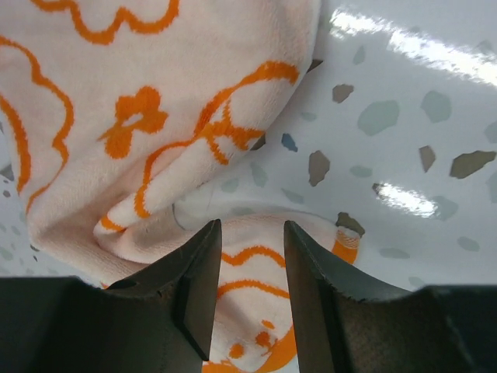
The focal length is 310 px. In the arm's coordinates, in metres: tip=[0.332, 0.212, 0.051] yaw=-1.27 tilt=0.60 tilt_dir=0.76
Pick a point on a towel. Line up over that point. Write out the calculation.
Towel: at (132, 99)
Spot straight below the gripper: (271, 198)
Error right in the picture ≈ -0.088 m
Error up in the picture ≈ 0.058 m
Picture right, in the arm's axes = (cos(yaw), sin(yaw)) = (cos(-1.27), sin(-1.27)) = (0.296, -0.955)
Picture up, in the arm's axes = (-sin(yaw), cos(yaw)) = (0.955, 0.296)
Move = error right × picture right + error up × picture up = -0.088 × (0.296, -0.955) + 0.058 × (0.955, 0.296) = (0.029, 0.101) m
New position = tip + move = (0.332, 0.212) + (0.029, 0.101) = (0.361, 0.313) m
Length of the move = √(0.029² + 0.101²) = 0.105 m
Lined up already (within 0.02 m)? 0.105 ≥ 0.02, so no
